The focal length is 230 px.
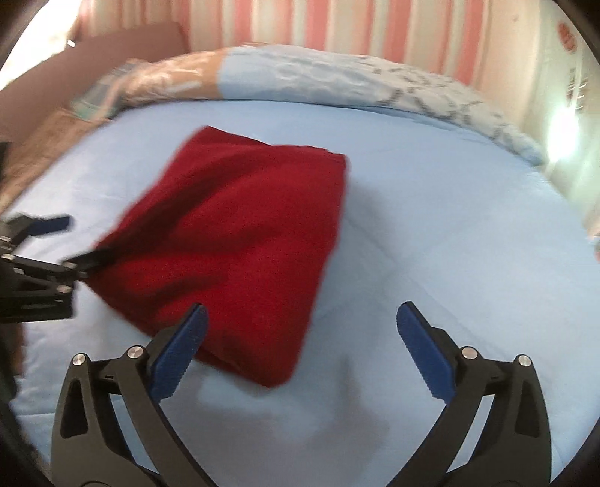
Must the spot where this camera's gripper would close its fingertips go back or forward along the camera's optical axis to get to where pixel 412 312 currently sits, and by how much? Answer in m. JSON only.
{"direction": "back", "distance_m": 0.035}

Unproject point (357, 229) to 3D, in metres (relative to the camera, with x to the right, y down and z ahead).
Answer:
(0.064, -0.012, 0.253)

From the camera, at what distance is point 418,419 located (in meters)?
0.119

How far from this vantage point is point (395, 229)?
256mm

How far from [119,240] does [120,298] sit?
1.75 inches

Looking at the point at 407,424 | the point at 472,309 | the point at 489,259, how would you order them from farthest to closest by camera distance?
1. the point at 489,259
2. the point at 472,309
3. the point at 407,424

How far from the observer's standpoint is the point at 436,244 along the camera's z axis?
243 mm

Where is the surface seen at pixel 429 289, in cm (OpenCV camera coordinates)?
(13.0, 4.9, 20.2)

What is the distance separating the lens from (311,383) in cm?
14.4

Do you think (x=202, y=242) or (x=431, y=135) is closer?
(x=202, y=242)

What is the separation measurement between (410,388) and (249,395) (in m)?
0.121

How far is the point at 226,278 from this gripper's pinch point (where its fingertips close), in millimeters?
53

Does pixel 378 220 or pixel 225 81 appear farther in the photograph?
pixel 225 81

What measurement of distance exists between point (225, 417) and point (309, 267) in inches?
4.93

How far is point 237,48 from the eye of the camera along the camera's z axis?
621 millimetres

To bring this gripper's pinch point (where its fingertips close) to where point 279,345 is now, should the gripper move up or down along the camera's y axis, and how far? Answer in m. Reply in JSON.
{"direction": "down", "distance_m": 0.024}

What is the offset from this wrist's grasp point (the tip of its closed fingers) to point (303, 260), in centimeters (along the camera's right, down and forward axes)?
(0.1, -2.3, 2.0)

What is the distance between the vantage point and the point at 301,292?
0.140 metres

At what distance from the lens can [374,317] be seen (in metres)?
0.182

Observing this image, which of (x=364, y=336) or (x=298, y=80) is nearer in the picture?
(x=364, y=336)

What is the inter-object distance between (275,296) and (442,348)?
9.6 centimetres

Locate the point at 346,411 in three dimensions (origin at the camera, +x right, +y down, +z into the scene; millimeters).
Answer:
(33, 123, 129)

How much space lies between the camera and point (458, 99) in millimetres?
568

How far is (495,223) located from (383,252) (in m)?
0.245

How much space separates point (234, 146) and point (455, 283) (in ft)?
0.916

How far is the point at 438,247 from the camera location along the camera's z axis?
0.241 metres

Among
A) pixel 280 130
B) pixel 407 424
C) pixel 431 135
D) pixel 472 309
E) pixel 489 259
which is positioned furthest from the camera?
pixel 431 135
